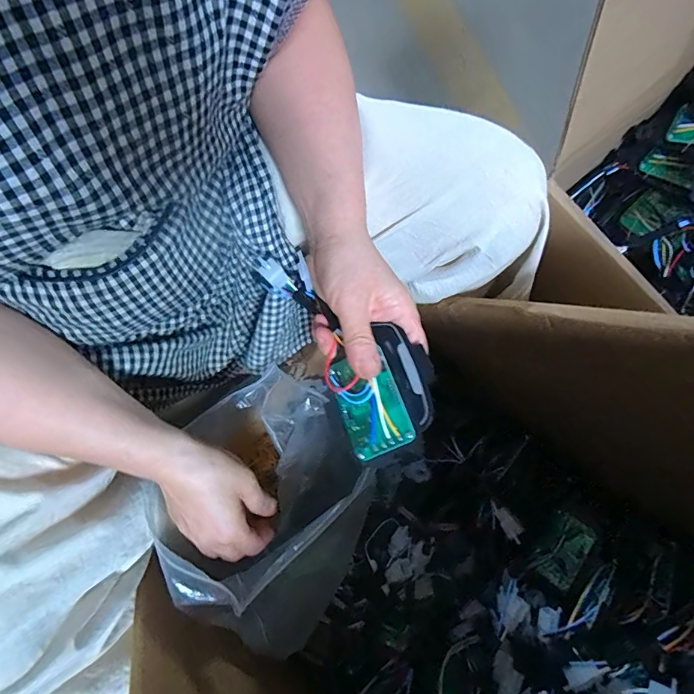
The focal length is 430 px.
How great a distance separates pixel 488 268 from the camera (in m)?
0.395

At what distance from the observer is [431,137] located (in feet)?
1.185

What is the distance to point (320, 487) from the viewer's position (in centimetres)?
47.8

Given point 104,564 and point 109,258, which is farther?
point 104,564

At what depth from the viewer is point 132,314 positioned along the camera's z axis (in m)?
0.337

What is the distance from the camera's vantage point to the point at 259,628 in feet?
1.384

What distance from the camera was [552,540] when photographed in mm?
511

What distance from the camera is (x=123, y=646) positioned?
0.447 m

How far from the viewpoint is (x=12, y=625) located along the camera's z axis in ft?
0.892

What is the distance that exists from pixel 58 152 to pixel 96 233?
0.113m

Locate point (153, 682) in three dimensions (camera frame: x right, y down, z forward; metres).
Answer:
(-0.147, 0.255, 0.329)

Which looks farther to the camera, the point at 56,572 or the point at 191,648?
the point at 191,648

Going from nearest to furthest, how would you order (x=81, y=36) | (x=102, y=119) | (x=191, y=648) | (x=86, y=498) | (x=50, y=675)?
(x=81, y=36)
(x=102, y=119)
(x=50, y=675)
(x=86, y=498)
(x=191, y=648)

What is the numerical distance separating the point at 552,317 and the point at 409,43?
103.0 centimetres

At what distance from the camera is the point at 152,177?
260 millimetres

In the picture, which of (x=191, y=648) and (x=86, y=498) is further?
(x=191, y=648)

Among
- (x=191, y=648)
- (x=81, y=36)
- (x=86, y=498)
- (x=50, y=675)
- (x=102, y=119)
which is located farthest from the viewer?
(x=191, y=648)

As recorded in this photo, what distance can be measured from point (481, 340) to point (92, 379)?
46.8 centimetres

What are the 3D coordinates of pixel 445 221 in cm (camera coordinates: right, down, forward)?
(8.0, -10.2, 35.3)

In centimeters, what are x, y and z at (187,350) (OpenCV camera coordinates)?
(-16.4, 0.4, 44.5)

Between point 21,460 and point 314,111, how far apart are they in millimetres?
337

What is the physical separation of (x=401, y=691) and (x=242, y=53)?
59.6cm

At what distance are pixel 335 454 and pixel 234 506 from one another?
14.1cm
